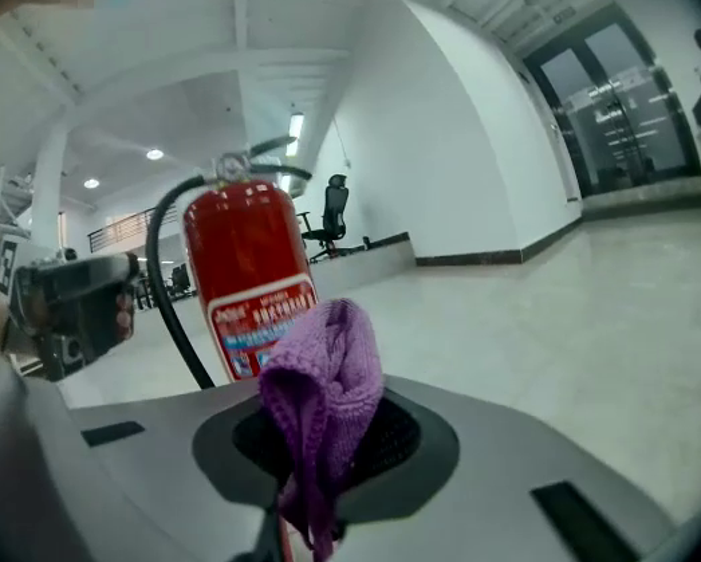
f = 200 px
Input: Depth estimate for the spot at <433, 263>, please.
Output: 175 cm
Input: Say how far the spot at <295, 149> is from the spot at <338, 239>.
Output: 217 cm
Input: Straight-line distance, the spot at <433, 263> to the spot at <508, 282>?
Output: 93 cm
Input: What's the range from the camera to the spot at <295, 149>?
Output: 326 cm
